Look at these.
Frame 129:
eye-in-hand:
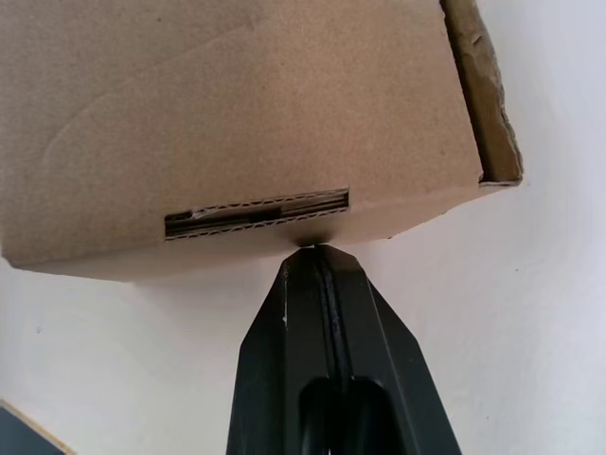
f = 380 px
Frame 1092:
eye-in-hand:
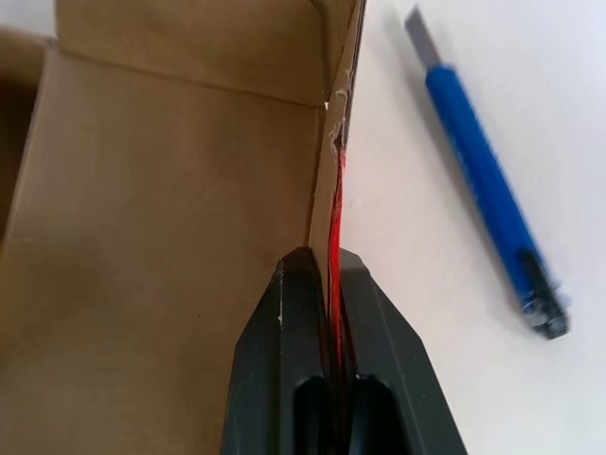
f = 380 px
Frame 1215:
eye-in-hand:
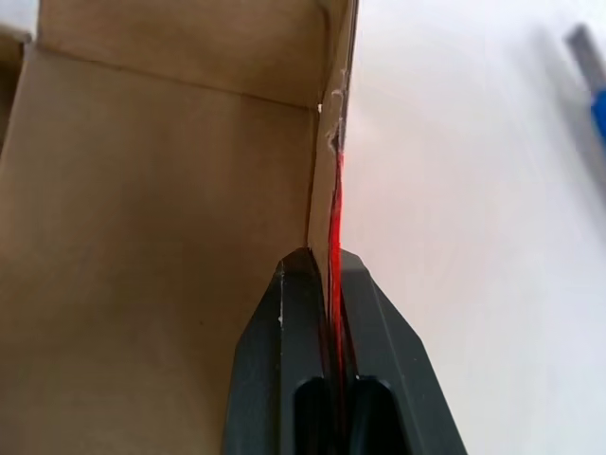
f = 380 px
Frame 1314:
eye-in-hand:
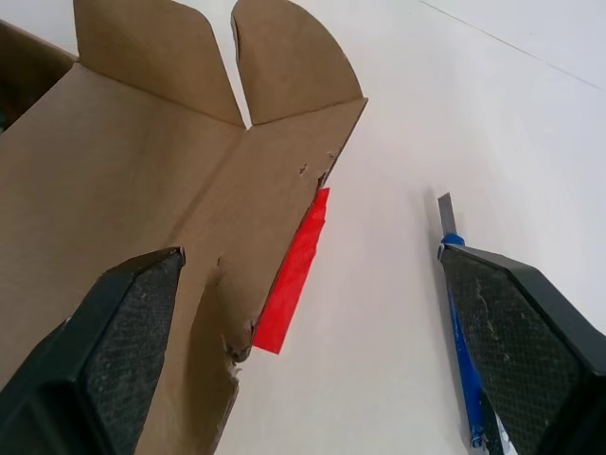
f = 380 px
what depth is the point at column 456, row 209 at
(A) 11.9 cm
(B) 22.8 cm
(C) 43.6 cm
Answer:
(B)
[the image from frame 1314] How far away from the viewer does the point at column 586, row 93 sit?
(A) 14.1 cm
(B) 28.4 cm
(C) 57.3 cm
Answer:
(B)
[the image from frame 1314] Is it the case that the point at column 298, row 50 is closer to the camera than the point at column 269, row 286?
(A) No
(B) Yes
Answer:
(A)
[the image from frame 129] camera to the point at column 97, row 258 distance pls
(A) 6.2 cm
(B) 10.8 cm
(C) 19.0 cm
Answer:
(A)
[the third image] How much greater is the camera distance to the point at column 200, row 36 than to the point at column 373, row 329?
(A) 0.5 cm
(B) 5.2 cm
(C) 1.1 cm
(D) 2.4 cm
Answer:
(B)
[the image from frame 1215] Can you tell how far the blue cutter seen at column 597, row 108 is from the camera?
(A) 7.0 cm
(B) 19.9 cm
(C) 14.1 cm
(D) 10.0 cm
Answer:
(C)
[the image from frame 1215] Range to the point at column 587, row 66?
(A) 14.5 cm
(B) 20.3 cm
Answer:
(A)
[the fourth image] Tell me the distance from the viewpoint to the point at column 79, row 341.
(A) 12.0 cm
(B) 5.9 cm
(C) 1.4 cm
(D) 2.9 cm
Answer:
(B)
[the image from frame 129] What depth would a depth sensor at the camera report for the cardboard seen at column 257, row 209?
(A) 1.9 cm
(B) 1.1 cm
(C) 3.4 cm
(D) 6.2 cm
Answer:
(D)
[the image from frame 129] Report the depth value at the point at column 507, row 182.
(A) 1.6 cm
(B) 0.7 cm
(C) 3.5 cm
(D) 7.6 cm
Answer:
(D)
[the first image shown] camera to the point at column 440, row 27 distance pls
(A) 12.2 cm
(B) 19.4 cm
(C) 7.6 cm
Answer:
(C)
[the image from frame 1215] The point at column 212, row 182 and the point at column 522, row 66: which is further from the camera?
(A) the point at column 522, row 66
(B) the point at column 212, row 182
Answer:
(A)
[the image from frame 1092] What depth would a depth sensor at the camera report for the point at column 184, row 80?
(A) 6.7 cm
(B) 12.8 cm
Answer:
(B)
